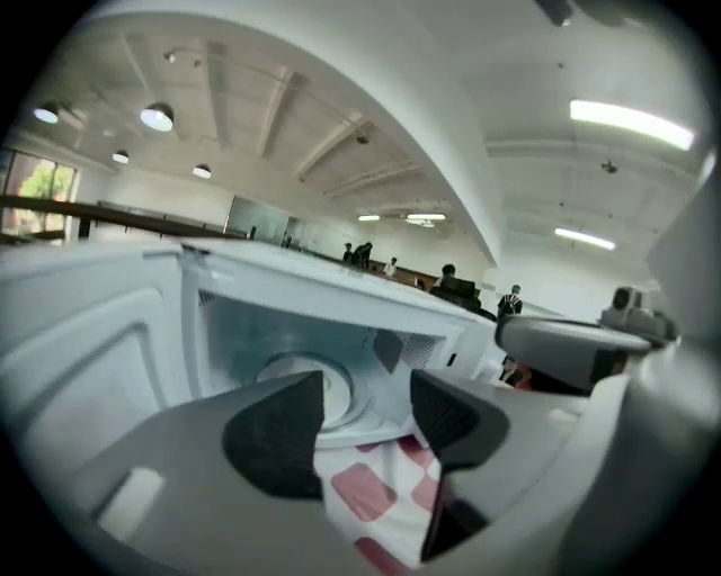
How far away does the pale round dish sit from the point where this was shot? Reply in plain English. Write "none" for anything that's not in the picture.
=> The camera is 26.8cm from the pale round dish.
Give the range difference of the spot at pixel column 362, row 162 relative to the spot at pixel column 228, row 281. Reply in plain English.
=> 324.6cm farther.
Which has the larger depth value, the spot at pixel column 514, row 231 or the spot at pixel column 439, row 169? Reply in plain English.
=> The spot at pixel column 514, row 231.
